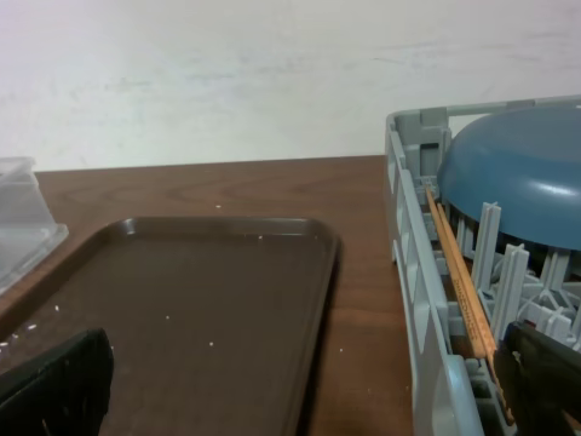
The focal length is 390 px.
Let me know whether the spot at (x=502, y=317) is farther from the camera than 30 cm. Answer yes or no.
no
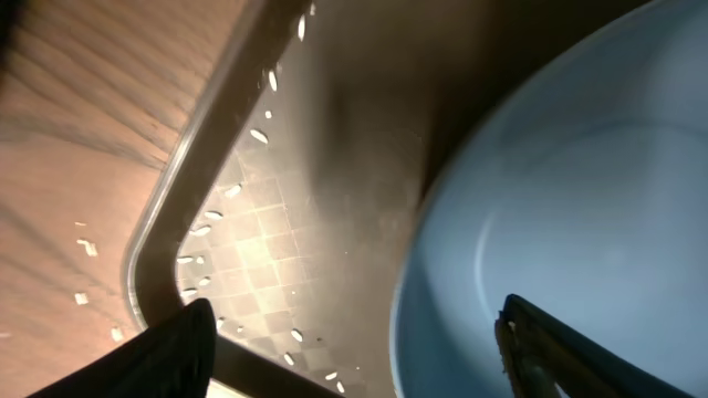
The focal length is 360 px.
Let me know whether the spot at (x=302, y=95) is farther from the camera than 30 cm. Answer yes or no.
no
